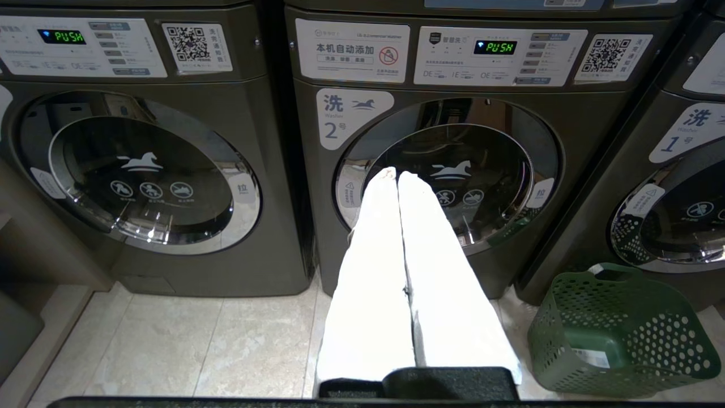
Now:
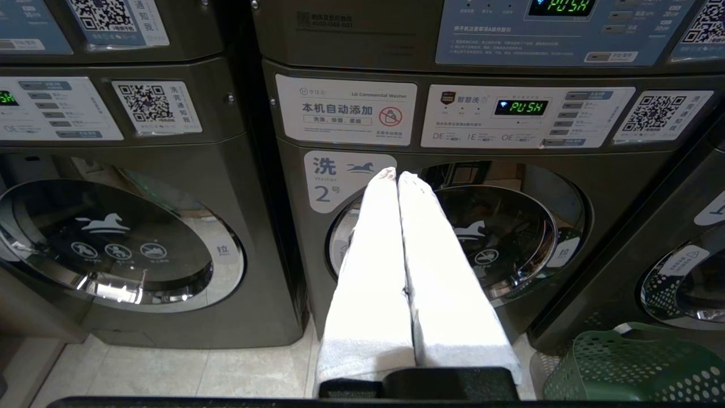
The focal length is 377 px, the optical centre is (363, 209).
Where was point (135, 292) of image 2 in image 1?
[163, 233]
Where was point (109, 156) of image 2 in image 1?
[153, 93]
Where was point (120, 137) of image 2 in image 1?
[164, 75]
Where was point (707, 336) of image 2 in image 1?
[672, 277]
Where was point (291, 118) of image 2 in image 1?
[307, 58]
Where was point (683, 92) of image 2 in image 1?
[628, 35]
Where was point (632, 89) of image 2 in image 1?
[585, 32]
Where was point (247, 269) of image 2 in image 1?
[262, 209]
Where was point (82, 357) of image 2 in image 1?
[109, 303]
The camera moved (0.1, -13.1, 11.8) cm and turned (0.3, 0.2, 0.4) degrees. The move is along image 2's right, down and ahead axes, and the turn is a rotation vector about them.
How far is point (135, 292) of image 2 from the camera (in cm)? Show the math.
Same point in image 1: (163, 233)
Lens distortion: small
Corrected for the turn = (163, 233) rotated by (-0.3, -0.2, -0.4) degrees = (161, 236)
Shift in y = 236 - 292 = -56 px
Pixels from centre = 236 - 209 = 27 px
Depth = (focal length · move down - pixels from centre · move ahead) / shift = (377 · (-13.1) - 27 · 11.8) / (-56) = (-4938.7 - 318.6) / (-56) = -5257.3 / (-56) = 93.9 cm
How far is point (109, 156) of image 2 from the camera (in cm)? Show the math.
Same point in image 1: (153, 93)
Lens distortion: small
Corrected for the turn = (153, 93) rotated by (-0.3, -0.2, -0.4) degrees = (151, 96)
Shift in y = 96 - 156 = -60 px
Pixels from centre = 96 - 209 = -113 px
Depth = (focal length · move down - pixels from centre · move ahead) / shift = (377 · (-13.1) - (-113) · 11.8) / (-60) = (-4938.7 - (-1333.4)) / (-60) = -3605.3 / (-60) = 60.1 cm
